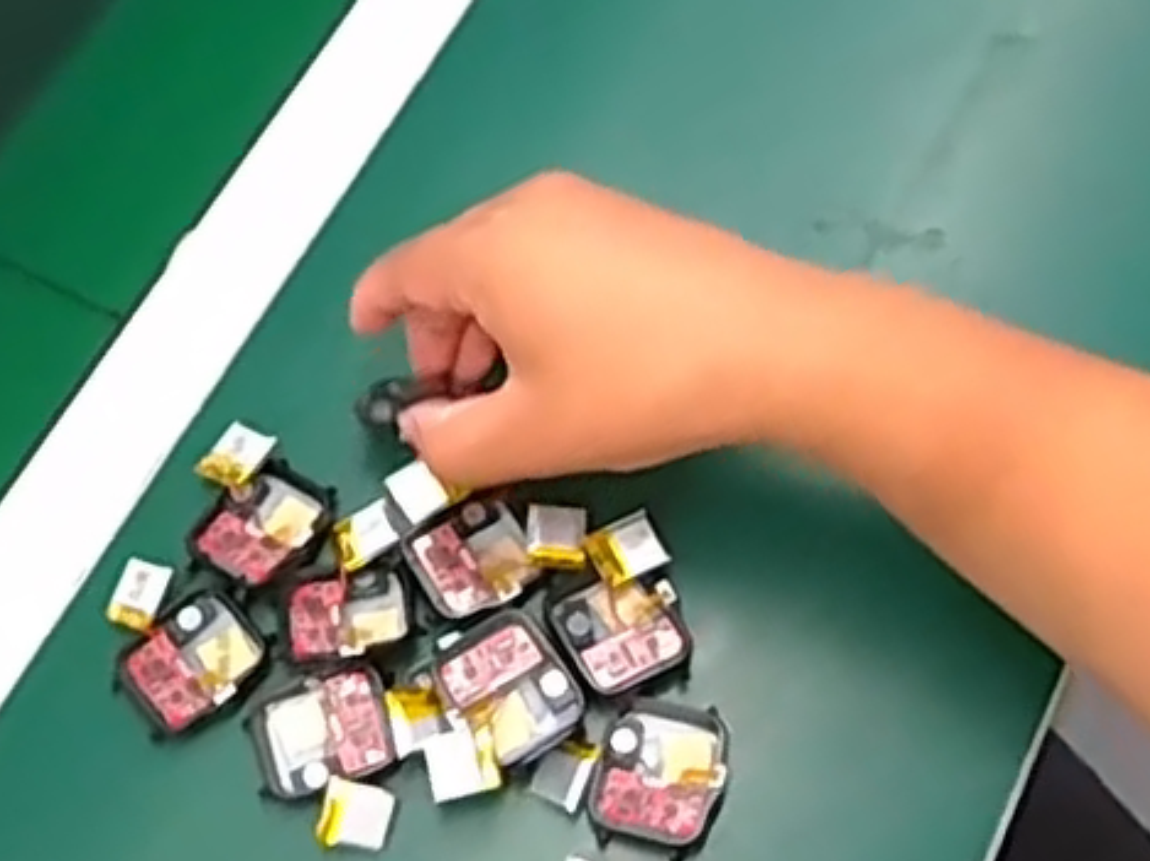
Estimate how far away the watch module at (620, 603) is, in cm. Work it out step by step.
Endpoints: (589, 534), (659, 678)
Actual size ~ 5.1 cm
Size in the image = sqrt((659 - 589)**2 + (678 - 534)**2) = 160 px
Focal length ~ 1420 px
Depth = focal length * actual size / size in the image = 1420 * 5.1 / 160 = 45.3 cm
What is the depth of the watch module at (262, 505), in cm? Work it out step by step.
Endpoints: (198, 461), (310, 553)
Actual size ~ 4.8 cm
Size in the image = sqrt((310 - 198)**2 + (553 - 461)**2) = 145 px
Depth = focal length * actual size / size in the image = 1420 * 4.8 / 145 = 47.0 cm
